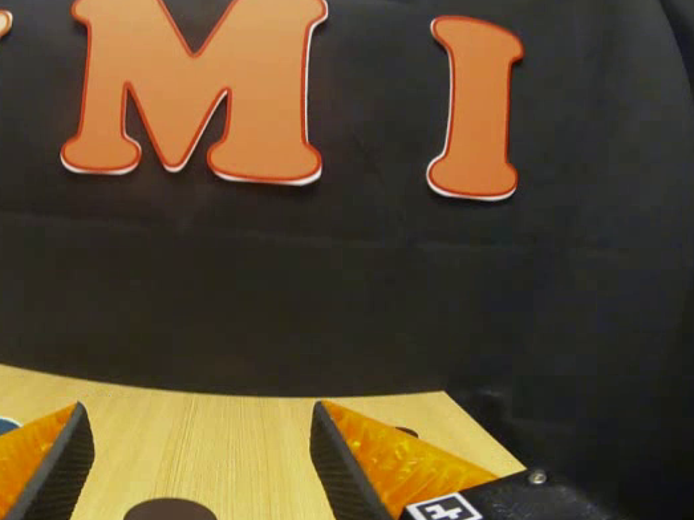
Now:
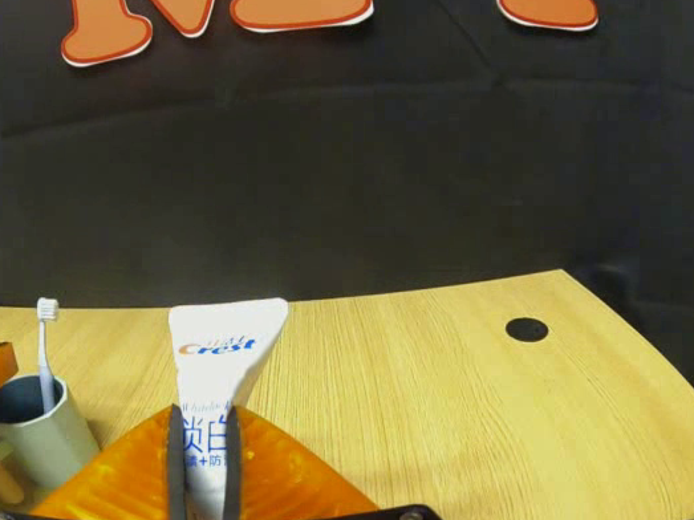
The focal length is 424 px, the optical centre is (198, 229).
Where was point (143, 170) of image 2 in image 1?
[104, 267]
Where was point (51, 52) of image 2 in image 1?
[52, 150]
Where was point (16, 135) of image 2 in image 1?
[1, 211]
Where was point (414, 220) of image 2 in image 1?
[317, 341]
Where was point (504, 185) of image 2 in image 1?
[400, 320]
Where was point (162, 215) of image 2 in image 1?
[110, 306]
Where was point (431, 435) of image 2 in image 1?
[304, 506]
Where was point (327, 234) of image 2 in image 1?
[243, 343]
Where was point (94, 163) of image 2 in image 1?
[63, 252]
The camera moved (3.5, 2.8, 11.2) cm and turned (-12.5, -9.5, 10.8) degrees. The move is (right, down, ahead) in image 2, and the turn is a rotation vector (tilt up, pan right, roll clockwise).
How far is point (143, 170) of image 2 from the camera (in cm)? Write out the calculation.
Match in image 1: (104, 267)
Lens distortion: too large to triangulate
Estimated depth ≈ 53.7 cm
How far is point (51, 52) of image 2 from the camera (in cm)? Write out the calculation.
Match in image 1: (52, 150)
Lens distortion: too large to triangulate
Estimated depth ≈ 49.2 cm
